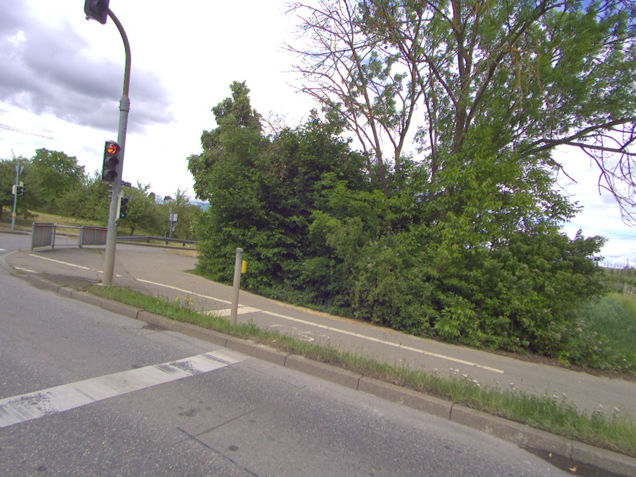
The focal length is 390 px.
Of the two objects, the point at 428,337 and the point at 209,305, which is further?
the point at 428,337

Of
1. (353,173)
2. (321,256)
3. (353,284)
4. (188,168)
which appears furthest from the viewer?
(188,168)

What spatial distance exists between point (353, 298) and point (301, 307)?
1525 millimetres

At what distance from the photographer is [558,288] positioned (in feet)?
29.4

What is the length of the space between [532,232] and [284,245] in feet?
22.7

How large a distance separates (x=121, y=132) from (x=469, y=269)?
9.15 metres

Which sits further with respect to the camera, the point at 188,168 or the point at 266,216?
the point at 188,168

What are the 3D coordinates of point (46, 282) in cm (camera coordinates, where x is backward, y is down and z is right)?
(-804, 89, -570)

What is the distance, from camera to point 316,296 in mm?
11685

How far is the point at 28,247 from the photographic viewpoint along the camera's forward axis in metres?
16.1

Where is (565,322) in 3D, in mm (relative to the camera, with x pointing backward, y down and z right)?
(-9036, 1831, 5597)

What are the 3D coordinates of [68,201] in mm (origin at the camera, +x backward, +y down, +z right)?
(-46607, -4288, -30133)

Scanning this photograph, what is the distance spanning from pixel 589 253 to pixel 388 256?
4.84 meters

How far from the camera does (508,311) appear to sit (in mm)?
9011

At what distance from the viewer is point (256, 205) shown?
39.0 feet

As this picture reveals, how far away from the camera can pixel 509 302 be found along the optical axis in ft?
30.0

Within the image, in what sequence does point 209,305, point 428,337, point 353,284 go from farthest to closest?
point 353,284 > point 428,337 > point 209,305

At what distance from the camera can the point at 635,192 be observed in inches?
430

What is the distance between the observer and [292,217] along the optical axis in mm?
12250

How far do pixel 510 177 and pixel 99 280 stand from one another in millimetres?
10441

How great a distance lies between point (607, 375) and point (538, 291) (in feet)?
6.92

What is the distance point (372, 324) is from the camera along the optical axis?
32.0 feet

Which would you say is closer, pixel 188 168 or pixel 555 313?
pixel 555 313
